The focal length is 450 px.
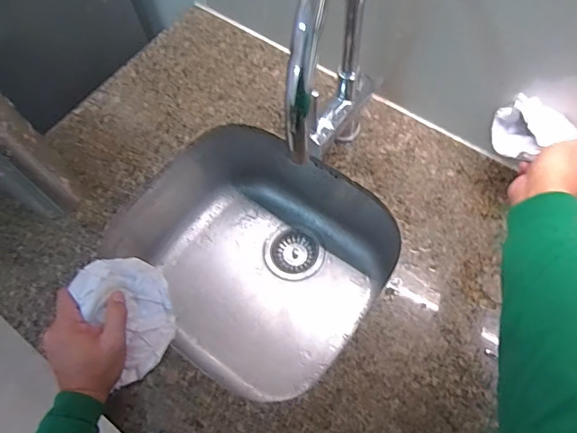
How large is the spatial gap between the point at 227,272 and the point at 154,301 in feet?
0.89

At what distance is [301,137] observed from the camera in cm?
37.7

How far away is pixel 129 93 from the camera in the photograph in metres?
0.75

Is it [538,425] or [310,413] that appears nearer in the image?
[538,425]

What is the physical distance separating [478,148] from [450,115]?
65 mm

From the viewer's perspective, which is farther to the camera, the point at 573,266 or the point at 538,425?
the point at 573,266

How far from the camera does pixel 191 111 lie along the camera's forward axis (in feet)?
2.40

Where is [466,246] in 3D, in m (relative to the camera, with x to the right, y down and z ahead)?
(0.242, 0.041, 0.608)

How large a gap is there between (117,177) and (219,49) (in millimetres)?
291

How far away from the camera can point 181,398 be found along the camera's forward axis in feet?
1.78

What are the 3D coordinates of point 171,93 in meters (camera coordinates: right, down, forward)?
(-0.194, -0.205, 0.748)

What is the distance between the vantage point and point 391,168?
663mm

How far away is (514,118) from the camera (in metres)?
0.56

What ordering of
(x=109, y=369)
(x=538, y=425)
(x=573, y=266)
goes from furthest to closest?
(x=109, y=369)
(x=573, y=266)
(x=538, y=425)

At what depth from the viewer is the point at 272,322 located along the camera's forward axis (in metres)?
0.79

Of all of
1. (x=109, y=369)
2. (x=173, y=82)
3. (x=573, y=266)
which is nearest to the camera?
(x=573, y=266)

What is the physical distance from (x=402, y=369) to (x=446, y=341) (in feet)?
0.22

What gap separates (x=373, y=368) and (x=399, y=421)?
0.06 metres

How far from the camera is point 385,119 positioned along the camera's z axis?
70.5cm

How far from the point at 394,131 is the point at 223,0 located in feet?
1.33

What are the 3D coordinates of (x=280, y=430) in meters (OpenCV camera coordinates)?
(-0.010, 0.249, 0.522)

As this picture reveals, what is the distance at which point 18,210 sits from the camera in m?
0.66
